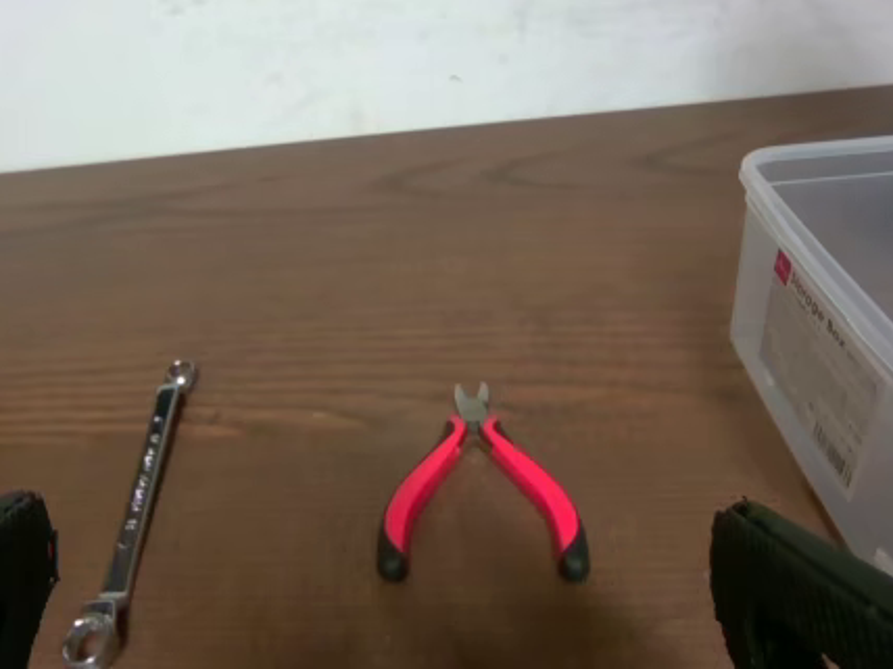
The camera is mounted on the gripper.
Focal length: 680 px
Before approaching the silver wrench at column 94, row 638, how far must I move horizontally and vertically to be lined up? No need to be exact. 108 millimetres to the left; 153 millimetres down
If the end effector travels 58 millimetres straight along where it's pointed, does it stop short of the silver wrench at column 94, row 638? True or false? true
The distance from the gripper fingertips to the red pliers at column 474, row 419 is what? No need to be exact. 221 millimetres
Tell me how much farther the gripper must advance to line up with the container at column 891, row 276. No need to be exact. 236 millimetres
How far sideways must you move the gripper to be aligned with the container at column 891, row 276? No need to be exact. 254 millimetres to the right
